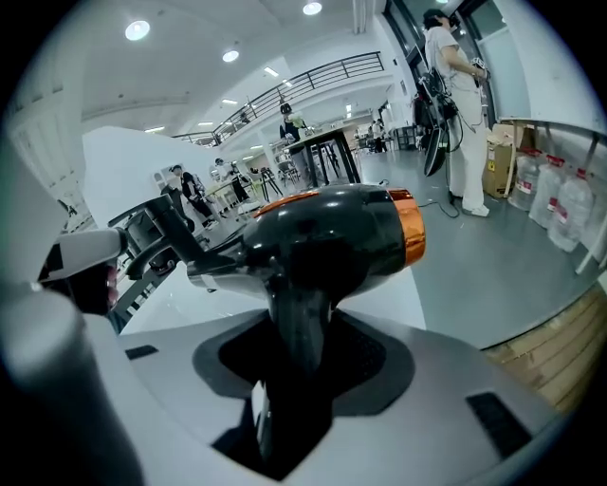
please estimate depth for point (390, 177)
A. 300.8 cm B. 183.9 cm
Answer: B
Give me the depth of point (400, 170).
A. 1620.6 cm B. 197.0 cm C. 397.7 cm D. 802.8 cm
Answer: B
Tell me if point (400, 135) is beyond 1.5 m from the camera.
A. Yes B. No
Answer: A
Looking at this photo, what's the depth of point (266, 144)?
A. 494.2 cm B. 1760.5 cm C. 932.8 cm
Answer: A
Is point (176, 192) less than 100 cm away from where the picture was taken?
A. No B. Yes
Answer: A
